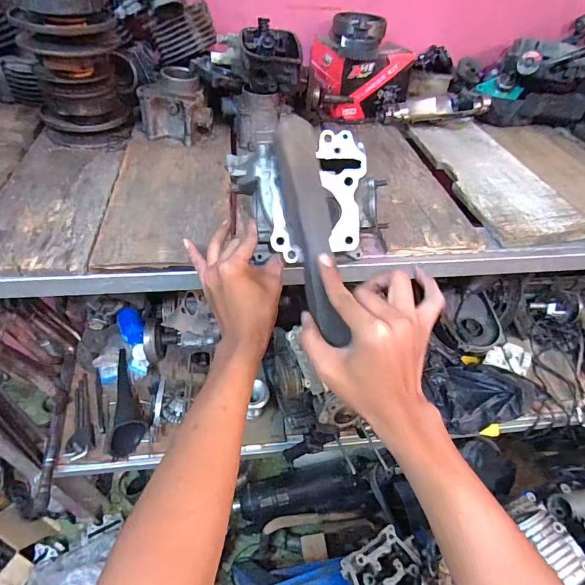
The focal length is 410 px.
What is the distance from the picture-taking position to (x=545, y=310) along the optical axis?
3.681 feet

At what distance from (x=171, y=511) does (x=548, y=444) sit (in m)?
1.552

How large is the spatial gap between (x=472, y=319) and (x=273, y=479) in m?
0.753

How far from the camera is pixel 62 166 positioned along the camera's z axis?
2.045ft

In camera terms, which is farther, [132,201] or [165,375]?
[165,375]

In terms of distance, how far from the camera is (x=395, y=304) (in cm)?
35.4

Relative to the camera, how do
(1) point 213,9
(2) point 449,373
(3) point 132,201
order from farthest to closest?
(2) point 449,373, (1) point 213,9, (3) point 132,201

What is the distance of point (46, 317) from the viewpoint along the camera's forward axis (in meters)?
1.016

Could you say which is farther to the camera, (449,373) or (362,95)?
(449,373)

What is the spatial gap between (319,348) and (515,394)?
2.539 feet

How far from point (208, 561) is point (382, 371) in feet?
0.647

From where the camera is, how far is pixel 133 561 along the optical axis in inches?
11.14

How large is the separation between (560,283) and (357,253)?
38.25 inches

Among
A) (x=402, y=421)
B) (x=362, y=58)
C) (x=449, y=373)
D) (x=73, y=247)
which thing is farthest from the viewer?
(x=449, y=373)

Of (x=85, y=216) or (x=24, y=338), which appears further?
(x=24, y=338)

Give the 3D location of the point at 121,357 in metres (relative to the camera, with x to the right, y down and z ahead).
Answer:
(-0.427, 0.161, 1.009)

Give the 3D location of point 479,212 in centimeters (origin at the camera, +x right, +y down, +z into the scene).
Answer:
(28.9, -12.4, 62.6)

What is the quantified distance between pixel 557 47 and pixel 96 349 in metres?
1.233

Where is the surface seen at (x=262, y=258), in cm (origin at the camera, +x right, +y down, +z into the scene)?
(-3.5, -4.0, 47.8)

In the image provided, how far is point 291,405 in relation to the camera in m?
0.935

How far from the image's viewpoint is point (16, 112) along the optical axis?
708 millimetres

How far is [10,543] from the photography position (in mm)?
1145

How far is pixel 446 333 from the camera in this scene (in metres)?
1.022
